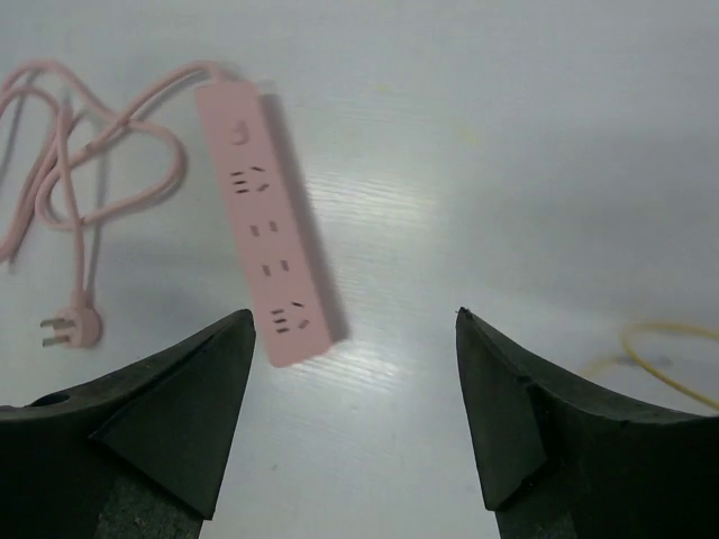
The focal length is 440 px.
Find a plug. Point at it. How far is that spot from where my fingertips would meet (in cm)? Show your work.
Where the fingertips would meet: at (352, 322), depth: about 14.9 cm
Plug: at (75, 326), depth: about 37.0 cm
Forward = object depth - fingertip depth = 37.0 - 14.9 = 22.1 cm
Right of the fingertips: about -24.2 cm
Down from the fingertips: about 3.1 cm
Distance = sqrt(forward^2 + right^2 + down^2) = sqrt(22.1^2 + (-24.2)^2 + 3.1^2) = 32.9 cm
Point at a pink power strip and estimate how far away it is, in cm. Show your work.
Location: (290, 320)
Opposite edges: (220, 82), (302, 360)
Size in the image = sqrt((302 - 220)^2 + (360 - 82)^2) = 290 px
True size: about 20.6 cm
Distance from the camera = focal length * true size / size in the image = 440 * 20.6 / 290 = 31.3 cm
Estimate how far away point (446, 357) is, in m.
0.301
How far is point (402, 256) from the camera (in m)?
0.308
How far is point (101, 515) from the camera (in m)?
0.071
